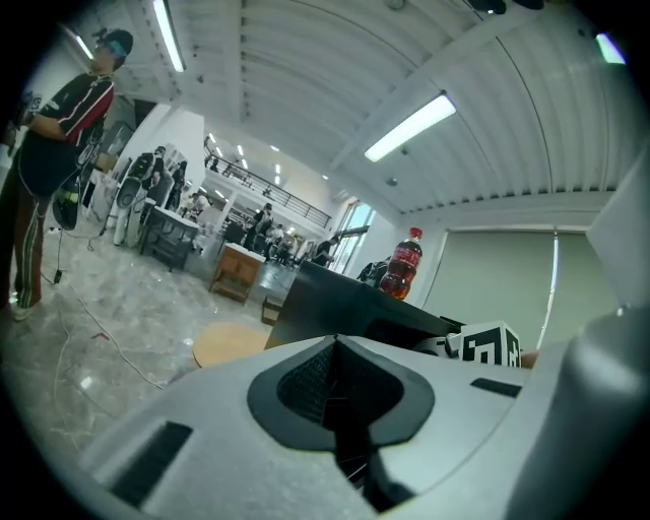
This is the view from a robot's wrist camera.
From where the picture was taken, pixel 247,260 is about 7ft away.
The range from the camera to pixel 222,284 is 7ft.
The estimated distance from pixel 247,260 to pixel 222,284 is 2ft.
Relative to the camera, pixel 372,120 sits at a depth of 5ft.
